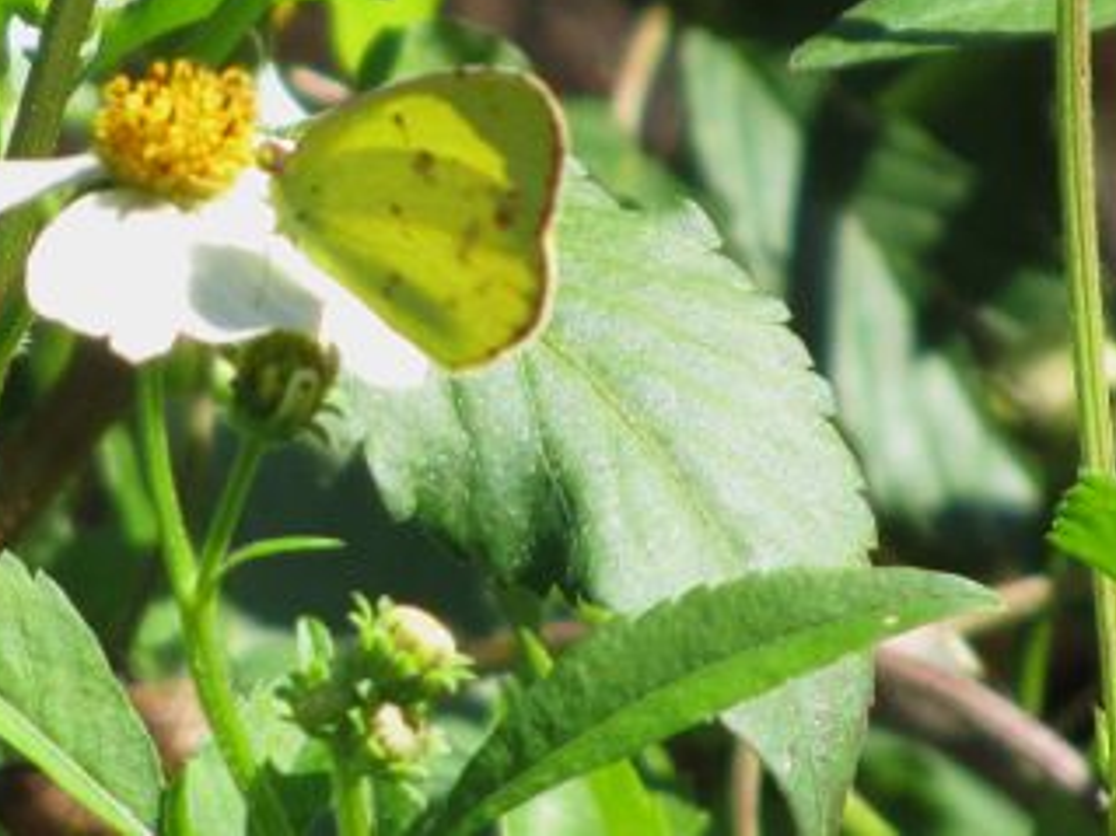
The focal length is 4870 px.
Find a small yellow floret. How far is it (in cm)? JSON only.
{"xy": [176, 131], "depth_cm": 26.9}
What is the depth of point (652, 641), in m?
0.255
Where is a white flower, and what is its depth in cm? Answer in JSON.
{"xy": [155, 232], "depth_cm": 26.8}
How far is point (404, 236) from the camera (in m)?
0.257
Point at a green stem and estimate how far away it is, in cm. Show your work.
Position in the image: (190, 585)
Edges: (138, 372), (243, 788)
Size in pixels = √((243 - 138)² + (788 - 372)²) = 429 px
Real size ≈ 2.3 cm
Depth = focal length × real size / size in pixels = 4870 × 2.3 / 429 = 26.1 cm
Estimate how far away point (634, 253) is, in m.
0.294
